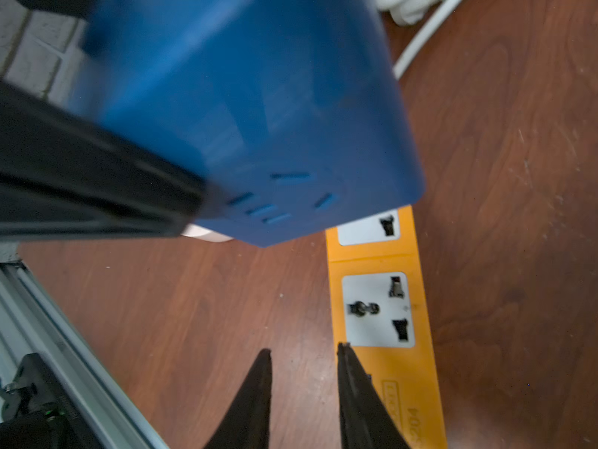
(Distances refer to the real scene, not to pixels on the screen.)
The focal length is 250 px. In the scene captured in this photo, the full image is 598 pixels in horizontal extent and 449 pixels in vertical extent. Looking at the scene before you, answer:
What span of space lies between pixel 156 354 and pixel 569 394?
0.28 m

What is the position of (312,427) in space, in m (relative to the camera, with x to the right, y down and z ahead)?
(0.009, 0.117, 0.157)

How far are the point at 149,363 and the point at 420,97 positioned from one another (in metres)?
0.29

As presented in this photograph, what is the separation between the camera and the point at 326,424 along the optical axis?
153 millimetres

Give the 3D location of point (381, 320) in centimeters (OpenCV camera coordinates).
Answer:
(4.1, 4.4, 12.3)

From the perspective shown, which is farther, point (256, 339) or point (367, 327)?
point (256, 339)

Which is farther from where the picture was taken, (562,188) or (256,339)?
(256,339)

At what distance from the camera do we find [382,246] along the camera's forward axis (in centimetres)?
12.9

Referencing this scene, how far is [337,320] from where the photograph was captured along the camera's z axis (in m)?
0.13

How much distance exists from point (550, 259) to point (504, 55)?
116 mm

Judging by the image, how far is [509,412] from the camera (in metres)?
0.12

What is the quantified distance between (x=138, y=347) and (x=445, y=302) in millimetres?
257

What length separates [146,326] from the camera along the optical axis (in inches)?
9.32

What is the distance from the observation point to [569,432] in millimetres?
111

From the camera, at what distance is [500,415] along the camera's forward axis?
12.2 cm

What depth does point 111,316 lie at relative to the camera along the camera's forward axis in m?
0.26

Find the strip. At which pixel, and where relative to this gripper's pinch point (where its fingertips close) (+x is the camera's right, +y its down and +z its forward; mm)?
[381, 310], offset (36, -10, 28)

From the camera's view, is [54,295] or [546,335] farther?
[54,295]
